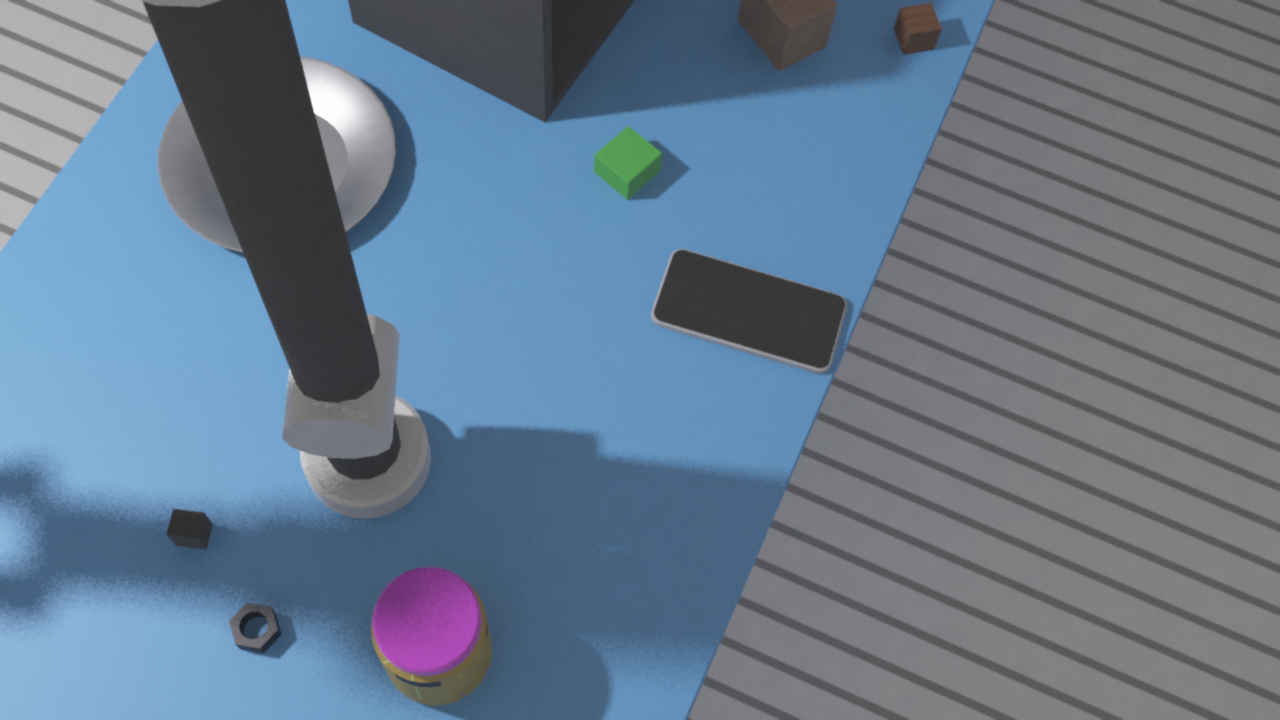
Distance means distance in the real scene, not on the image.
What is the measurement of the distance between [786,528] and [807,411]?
812 millimetres

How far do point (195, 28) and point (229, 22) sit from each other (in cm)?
1.4

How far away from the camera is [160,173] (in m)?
1.211

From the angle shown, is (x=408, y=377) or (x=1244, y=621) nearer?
(x=408, y=377)

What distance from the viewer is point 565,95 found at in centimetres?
128.9

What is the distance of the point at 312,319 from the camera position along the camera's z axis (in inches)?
33.05

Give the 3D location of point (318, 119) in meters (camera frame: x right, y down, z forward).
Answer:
(-0.285, -0.213, 1.261)

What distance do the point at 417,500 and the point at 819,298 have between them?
37.5 centimetres

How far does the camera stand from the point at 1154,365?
2.090 meters

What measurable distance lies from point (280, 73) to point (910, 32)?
79.3 centimetres

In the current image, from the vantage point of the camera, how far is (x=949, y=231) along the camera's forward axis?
7.113 ft

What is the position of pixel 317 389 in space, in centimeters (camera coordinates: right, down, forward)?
(-21.1, 1.9, 93.4)

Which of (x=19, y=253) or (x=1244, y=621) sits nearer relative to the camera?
(x=19, y=253)

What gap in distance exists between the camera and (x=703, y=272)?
1211 mm

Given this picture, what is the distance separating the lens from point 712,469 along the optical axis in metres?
1.146

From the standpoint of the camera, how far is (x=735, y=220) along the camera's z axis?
124.3 cm

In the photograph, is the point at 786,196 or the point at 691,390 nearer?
the point at 691,390

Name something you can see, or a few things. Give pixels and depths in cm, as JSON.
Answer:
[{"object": "block", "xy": [627, 162], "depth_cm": 122.9}]
